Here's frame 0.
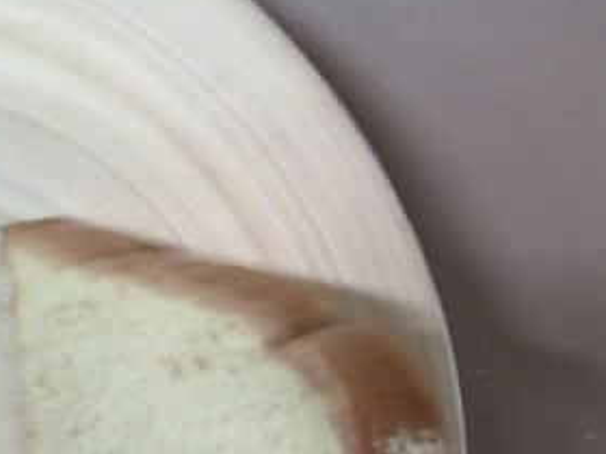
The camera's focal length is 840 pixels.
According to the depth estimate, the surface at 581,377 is 21.5 cm from the camera.
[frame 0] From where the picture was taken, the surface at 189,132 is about 22.0 cm away.
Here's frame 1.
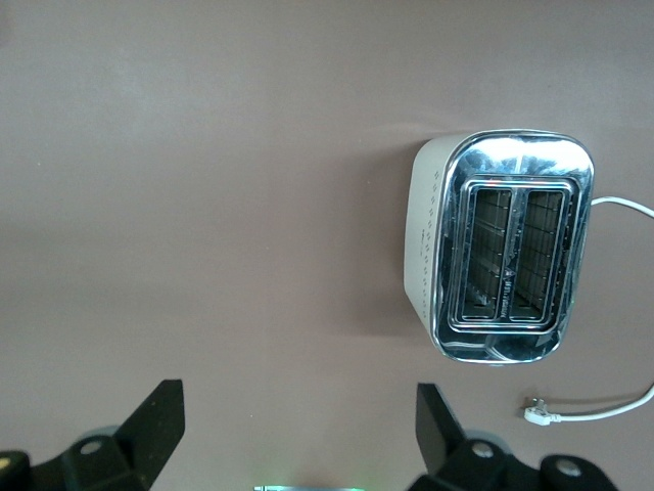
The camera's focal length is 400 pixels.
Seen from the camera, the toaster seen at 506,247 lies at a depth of 40.5 cm.
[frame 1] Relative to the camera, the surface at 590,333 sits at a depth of 62.0 cm.
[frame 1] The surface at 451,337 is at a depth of 42.6 cm.
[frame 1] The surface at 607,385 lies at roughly 64.3 cm from the camera.
